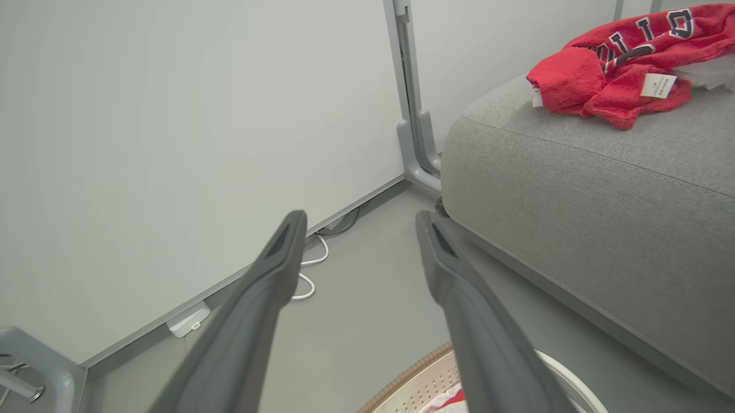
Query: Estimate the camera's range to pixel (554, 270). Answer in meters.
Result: Approximately 0.429 meters.
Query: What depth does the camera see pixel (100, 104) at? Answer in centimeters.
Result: 44.2 centimeters.
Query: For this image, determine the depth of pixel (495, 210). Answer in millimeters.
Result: Approximately 483 millimeters.
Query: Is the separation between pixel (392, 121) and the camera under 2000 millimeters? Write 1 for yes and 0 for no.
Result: 1
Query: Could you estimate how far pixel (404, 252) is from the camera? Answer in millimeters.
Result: 736 millimeters, roughly.
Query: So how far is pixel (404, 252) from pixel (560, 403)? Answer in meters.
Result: 0.696 meters or so.
